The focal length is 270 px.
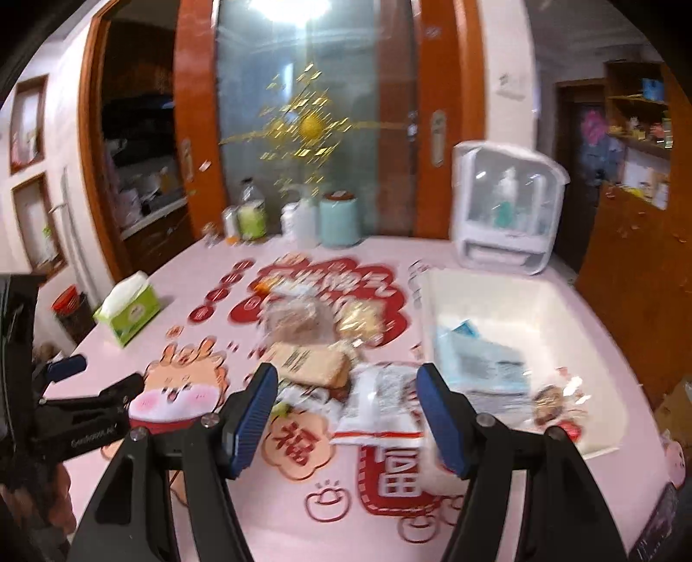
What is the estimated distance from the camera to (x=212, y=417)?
7.6 cm

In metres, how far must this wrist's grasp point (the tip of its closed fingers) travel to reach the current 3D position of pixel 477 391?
0.182

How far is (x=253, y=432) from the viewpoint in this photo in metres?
0.083

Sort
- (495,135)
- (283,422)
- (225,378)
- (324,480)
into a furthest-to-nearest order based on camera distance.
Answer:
(495,135) → (225,378) → (283,422) → (324,480)

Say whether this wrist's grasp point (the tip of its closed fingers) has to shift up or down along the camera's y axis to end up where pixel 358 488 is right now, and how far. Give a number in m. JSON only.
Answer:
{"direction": "down", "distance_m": 0.156}

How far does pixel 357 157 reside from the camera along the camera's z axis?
0.680 meters

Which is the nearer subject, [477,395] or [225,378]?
[477,395]

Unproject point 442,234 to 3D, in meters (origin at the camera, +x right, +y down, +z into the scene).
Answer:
(0.285, -0.190, 0.739)

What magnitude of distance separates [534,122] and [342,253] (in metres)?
0.696

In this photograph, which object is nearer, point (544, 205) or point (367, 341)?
point (367, 341)

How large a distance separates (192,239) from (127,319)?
155.3 cm

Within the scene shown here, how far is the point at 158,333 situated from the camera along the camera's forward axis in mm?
412

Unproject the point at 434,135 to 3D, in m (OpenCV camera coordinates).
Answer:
(0.238, -0.441, 0.591)

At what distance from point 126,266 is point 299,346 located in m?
1.320

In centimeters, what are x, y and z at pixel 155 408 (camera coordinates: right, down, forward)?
(-27.2, 15.8, 27.9)

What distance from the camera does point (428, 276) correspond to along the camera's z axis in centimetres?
40.2

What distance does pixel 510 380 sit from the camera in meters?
0.255

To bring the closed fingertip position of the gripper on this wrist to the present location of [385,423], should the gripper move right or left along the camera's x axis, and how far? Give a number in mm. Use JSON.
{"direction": "right", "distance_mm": 39}

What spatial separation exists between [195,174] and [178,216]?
101.4cm

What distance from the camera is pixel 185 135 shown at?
65.6 centimetres

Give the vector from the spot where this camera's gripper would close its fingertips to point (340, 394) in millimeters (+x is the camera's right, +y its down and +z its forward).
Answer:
(-9, 77, 167)

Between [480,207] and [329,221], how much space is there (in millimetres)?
375

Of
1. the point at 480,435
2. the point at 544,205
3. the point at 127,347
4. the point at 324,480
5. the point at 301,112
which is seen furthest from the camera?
the point at 301,112

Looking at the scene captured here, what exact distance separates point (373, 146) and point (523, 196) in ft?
1.394

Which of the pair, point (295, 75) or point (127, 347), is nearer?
point (127, 347)

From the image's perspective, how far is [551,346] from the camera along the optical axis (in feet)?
1.099

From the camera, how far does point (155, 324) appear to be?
0.434 meters
